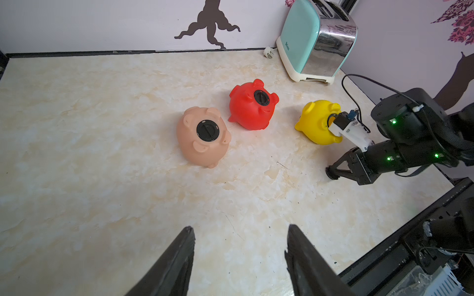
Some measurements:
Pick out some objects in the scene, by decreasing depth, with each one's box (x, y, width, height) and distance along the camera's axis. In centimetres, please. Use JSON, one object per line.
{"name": "white power plug", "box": [263, 47, 14, 11], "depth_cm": 65.9}
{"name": "mint green toaster", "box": [276, 0, 81, 84], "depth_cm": 50.5}
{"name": "red piggy bank", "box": [228, 79, 51, 51], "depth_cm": 38.3}
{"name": "pink piggy bank", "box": [177, 107, 54, 61], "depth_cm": 31.1}

